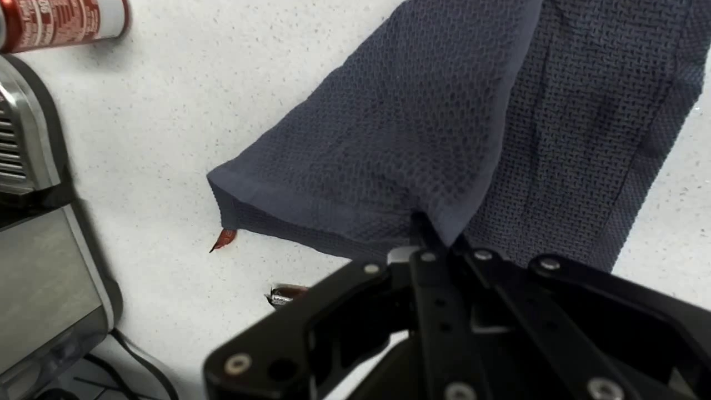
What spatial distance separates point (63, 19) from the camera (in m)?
0.28

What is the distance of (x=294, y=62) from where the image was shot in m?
0.31

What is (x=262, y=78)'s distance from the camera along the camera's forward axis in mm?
328

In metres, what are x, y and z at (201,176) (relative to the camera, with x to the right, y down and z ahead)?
(-0.152, -0.018, 0.391)

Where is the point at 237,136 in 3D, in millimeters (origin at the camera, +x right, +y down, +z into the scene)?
(-108, -52, 360)

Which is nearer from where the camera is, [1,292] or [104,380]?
[1,292]

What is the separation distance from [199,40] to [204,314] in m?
0.31

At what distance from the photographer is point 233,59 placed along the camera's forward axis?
1.076 feet

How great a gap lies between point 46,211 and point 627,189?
0.52 metres

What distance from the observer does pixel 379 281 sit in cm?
11.4

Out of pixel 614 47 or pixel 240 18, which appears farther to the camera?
pixel 240 18

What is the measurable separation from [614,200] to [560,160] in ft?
0.16

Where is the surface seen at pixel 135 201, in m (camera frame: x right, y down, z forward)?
(-0.238, 0.007, 0.433)

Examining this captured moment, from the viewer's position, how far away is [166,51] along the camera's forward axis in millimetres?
343

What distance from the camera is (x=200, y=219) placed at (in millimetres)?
416

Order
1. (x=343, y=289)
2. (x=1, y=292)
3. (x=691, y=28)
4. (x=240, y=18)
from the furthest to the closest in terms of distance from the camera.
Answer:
(x=1, y=292) > (x=240, y=18) > (x=691, y=28) > (x=343, y=289)

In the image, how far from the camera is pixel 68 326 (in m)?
0.44

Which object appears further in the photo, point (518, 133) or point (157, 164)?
point (157, 164)

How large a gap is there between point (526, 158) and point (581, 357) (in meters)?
0.23

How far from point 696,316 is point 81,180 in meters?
0.52

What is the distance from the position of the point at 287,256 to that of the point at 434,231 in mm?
278

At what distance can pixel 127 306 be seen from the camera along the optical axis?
1.704ft

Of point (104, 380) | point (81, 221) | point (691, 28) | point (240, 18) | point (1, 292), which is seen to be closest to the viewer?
point (691, 28)
